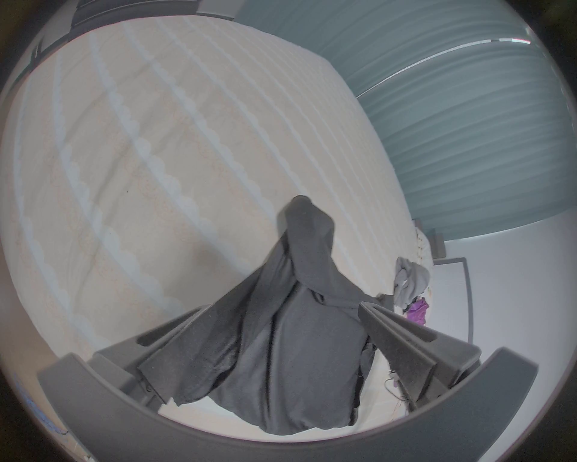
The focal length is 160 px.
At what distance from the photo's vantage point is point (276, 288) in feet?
0.577

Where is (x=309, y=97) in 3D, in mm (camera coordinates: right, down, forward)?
(59, -359, 339)

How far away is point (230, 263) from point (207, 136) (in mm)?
153

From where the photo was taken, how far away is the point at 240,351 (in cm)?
13.2

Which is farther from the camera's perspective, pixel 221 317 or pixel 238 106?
pixel 238 106

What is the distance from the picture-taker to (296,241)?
0.634ft

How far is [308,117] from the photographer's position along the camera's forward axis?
30.7 centimetres

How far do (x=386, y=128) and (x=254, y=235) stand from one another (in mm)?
1456

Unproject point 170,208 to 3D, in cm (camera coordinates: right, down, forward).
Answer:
(-11.2, -2.1, 12.7)

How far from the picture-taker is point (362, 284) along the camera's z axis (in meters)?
0.323

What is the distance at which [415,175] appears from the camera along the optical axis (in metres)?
1.105

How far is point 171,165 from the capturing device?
0.129 m

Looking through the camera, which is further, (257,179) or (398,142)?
(398,142)

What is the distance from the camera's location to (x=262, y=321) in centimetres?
15.6

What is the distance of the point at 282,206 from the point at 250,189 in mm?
51

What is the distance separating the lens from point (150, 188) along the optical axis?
11.5 centimetres

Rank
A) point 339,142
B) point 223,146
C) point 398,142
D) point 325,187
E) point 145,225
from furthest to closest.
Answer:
point 398,142, point 339,142, point 325,187, point 223,146, point 145,225

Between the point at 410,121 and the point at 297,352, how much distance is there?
5.089 ft

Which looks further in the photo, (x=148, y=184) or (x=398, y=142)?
(x=398, y=142)

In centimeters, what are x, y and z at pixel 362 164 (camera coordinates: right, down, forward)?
(24.7, -21.8, 46.3)

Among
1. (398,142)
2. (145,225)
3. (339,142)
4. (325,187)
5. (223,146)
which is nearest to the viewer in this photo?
(145,225)

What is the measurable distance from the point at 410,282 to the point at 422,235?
95.9 centimetres

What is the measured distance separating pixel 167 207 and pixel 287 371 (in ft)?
0.779
